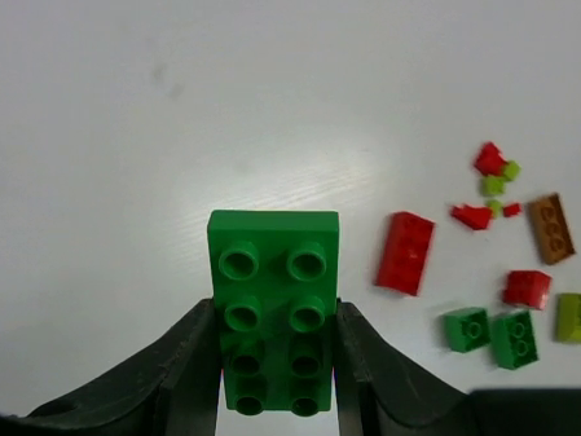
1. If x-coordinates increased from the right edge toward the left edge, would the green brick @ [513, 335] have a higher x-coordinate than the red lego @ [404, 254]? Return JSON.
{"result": "no"}
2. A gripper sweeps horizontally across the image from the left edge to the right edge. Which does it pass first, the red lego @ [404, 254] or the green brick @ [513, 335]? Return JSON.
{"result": "the red lego"}
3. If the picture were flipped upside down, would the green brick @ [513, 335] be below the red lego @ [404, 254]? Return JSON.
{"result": "no"}
